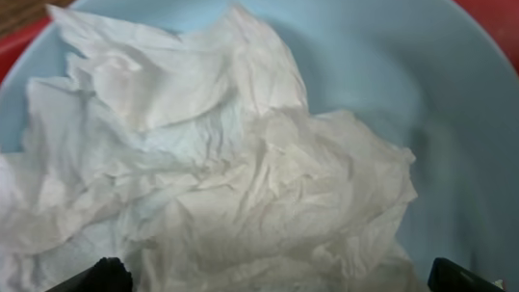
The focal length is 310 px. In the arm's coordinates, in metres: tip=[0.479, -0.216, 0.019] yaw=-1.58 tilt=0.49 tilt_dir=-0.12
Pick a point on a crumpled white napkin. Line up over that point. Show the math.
Crumpled white napkin: at (220, 191)
Spot straight below the gripper: (277, 274)
Error right in the picture ~ -0.017 m
Error up in the picture ~ 0.026 m
Picture right, in the arm's axes = (cos(yaw), sin(yaw)) = (cos(-1.58), sin(-1.58)) = (-0.009, -1.000)
Picture up, in the arm's axes = (-sin(yaw), cos(yaw)) = (1.000, -0.009)
Move = error right * picture right + error up * picture up = -0.017 * (-0.009, -1.000) + 0.026 * (1.000, -0.009) = (0.026, 0.017) m
Goal = tip + move = (0.479, -0.216) + (0.026, 0.017) = (0.505, -0.199) m
Distance to move = sqrt(0.026**2 + 0.017**2) = 0.031 m
Lined up already (within 0.02 m)? 0.031 >= 0.02, so no
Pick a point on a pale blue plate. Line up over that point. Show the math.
Pale blue plate: at (492, 134)
Spot straight below the gripper: (277, 274)
Error right in the picture ~ 0.080 m
Error up in the picture ~ 0.046 m
Picture right, in the arm's axes = (cos(yaw), sin(yaw)) = (cos(-1.58), sin(-1.58)) = (-0.009, -1.000)
Picture up, in the arm's axes = (-sin(yaw), cos(yaw)) = (1.000, -0.009)
Move = error right * picture right + error up * picture up = 0.080 * (-0.009, -1.000) + 0.046 * (1.000, -0.009) = (0.045, -0.080) m
Goal = tip + move = (0.479, -0.216) + (0.045, -0.080) = (0.524, -0.296) m
Distance to move = sqrt(0.045**2 + (-0.080)**2) = 0.092 m
Lined up already (within 0.02 m)? 0.092 >= 0.02, so no
